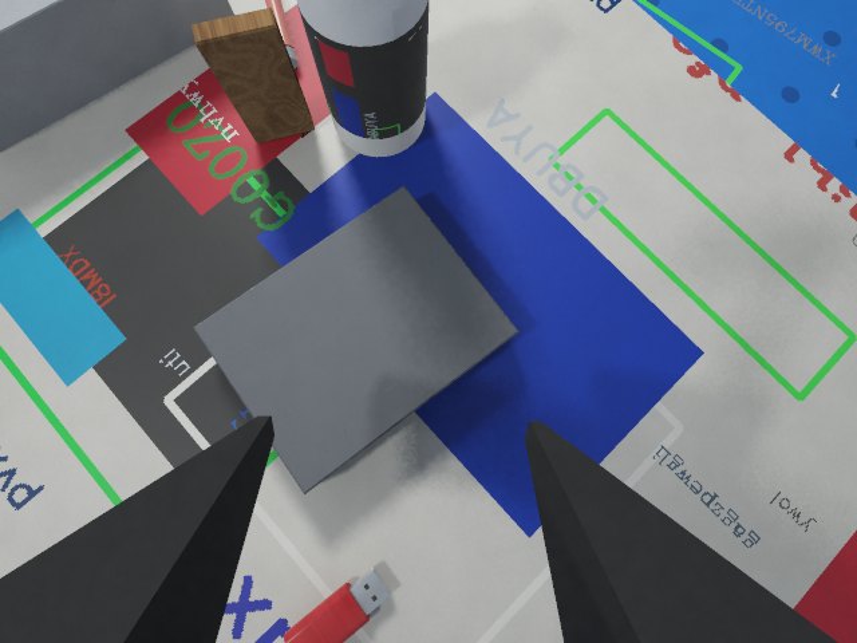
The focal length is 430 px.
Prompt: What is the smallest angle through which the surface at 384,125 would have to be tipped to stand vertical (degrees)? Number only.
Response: 0

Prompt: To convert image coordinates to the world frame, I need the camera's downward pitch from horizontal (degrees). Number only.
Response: 80

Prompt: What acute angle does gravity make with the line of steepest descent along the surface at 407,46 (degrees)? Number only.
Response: 0

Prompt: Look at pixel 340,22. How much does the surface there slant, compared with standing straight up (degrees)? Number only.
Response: 1

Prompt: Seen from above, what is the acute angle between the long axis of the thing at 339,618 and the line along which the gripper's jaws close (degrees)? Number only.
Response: 39

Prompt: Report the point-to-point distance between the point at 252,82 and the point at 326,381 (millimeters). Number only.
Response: 125

